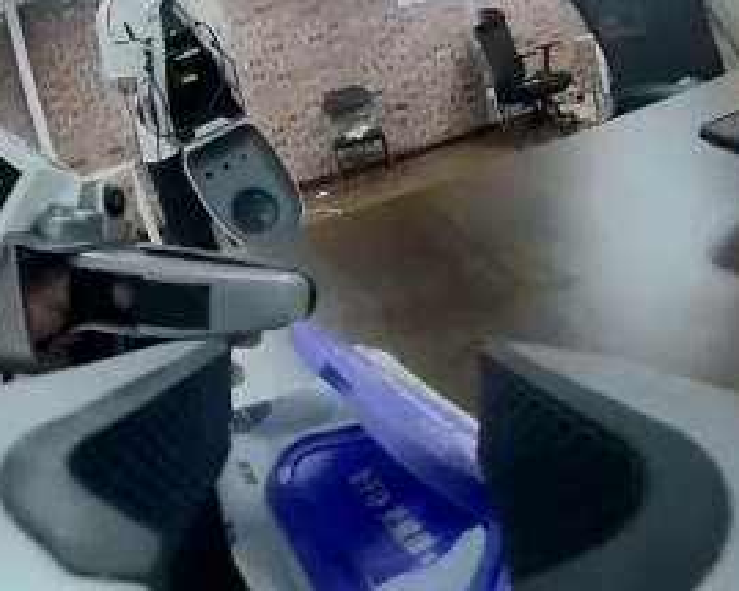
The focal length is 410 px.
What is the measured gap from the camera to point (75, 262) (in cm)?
15.1

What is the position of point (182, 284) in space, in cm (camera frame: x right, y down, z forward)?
(-7.8, -0.1, 16.8)

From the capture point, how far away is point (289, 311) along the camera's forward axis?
0.187 metres

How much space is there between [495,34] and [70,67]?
3.669m

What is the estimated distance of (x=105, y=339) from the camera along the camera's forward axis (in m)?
0.184

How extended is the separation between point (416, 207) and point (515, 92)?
301.4 cm

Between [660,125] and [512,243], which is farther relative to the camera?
[660,125]

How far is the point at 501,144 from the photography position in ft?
10.531

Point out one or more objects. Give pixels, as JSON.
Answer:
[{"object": "blue lid", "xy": [380, 553]}]

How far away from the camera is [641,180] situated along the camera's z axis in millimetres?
354

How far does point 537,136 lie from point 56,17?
4.239m

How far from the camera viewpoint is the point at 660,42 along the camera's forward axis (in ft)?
2.990

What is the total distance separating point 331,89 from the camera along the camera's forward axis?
3180mm

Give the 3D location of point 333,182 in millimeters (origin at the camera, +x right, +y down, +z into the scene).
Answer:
(-314, -978, 3553)

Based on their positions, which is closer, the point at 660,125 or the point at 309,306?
the point at 309,306

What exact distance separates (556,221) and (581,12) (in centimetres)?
100.9

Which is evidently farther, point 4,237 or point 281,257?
point 281,257

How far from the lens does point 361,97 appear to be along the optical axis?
318.0cm
